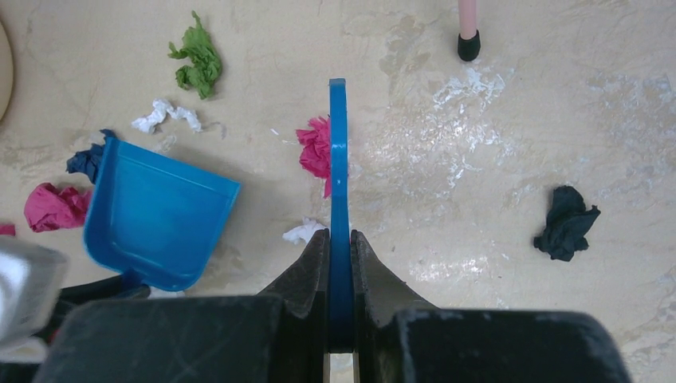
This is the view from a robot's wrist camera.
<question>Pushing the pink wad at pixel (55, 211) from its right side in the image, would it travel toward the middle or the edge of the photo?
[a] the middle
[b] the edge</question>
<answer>[b] the edge</answer>
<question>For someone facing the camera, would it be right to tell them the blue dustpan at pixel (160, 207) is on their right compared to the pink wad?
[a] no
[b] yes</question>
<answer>[a] no</answer>
